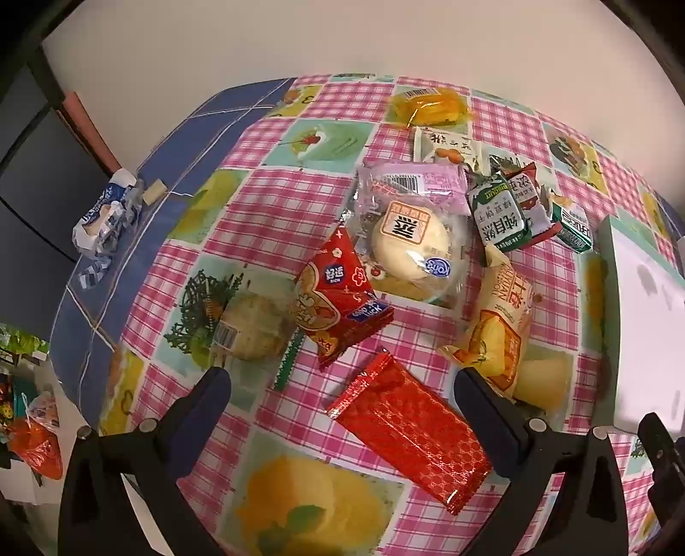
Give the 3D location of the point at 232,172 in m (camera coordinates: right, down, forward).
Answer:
(-0.139, -0.156, 0.292)

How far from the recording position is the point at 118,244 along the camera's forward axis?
0.28 m

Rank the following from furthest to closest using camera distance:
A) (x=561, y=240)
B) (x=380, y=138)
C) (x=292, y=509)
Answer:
(x=380, y=138) > (x=561, y=240) > (x=292, y=509)

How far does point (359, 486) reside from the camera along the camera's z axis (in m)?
0.15

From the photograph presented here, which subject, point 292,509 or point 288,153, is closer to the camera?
point 292,509

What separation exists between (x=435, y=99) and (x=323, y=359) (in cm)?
32.7

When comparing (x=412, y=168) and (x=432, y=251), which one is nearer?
(x=432, y=251)

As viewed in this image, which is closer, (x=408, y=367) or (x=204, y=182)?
(x=408, y=367)

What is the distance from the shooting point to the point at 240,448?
6.52 inches

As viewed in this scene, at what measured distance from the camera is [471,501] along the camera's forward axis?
128mm

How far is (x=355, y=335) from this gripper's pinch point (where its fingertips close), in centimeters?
3.1

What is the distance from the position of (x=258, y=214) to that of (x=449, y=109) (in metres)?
0.27

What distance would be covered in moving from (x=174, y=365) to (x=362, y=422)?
0.17 m

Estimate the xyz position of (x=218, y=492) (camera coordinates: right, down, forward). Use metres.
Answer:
(-0.098, 0.160, 0.149)

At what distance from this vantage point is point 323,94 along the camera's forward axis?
0.35 meters

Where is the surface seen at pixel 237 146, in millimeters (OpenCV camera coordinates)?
(-151, -216, 318)

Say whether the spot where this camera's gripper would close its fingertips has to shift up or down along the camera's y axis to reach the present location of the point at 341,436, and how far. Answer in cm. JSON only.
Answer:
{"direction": "down", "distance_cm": 6.4}

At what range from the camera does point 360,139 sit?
0.944 ft

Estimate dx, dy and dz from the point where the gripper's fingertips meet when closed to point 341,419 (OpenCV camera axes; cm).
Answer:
(0.0, 5.2, 3.7)

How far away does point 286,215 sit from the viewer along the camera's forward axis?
249 mm

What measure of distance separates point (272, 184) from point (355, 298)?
0.20 m

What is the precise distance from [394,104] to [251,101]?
301 mm

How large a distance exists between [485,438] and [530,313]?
0.12 metres

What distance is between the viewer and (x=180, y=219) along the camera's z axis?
0.27 metres

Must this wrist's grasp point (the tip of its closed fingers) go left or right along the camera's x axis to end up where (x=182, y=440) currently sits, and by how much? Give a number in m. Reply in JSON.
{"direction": "left", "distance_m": 0.049}

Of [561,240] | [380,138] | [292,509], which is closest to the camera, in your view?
[292,509]

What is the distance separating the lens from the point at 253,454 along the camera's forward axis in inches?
6.42
